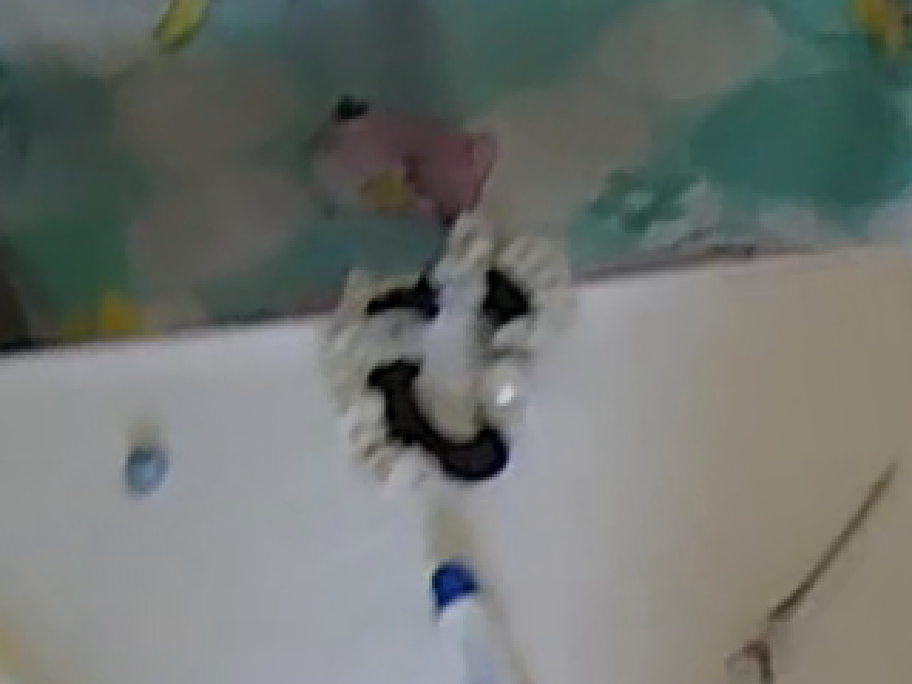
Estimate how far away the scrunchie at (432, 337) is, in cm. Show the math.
Endpoints: (468, 215), (468, 492)
Actual size ≈ 8.7 cm
Apparent size = 492 - 215 = 277 px
Focal length ≈ 2020 px
Distance = focal length * actual size / apparent size = 2020 * 8.7 / 277 = 63.4 cm
